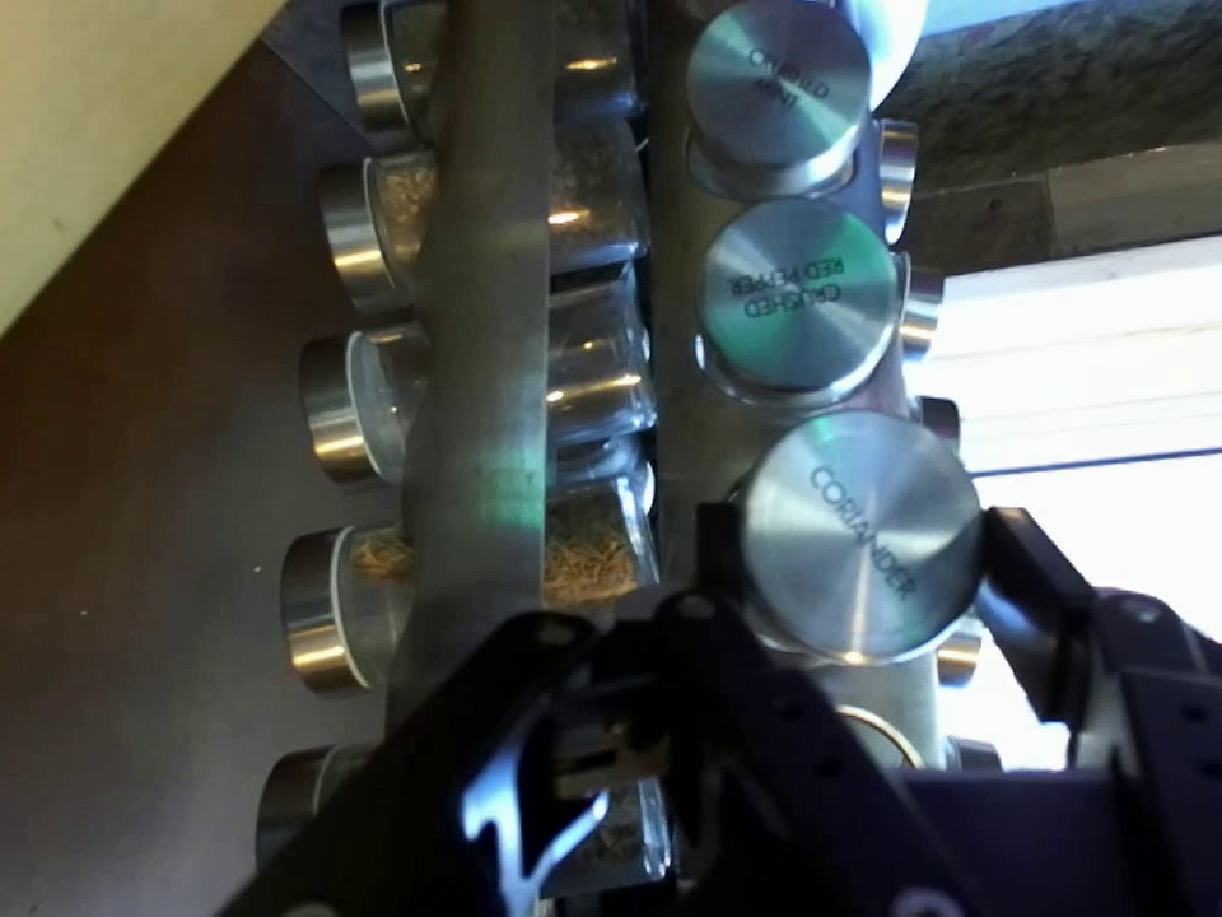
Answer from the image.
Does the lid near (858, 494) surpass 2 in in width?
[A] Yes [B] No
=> B
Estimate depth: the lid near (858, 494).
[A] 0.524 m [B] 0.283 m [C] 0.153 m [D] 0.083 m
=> C
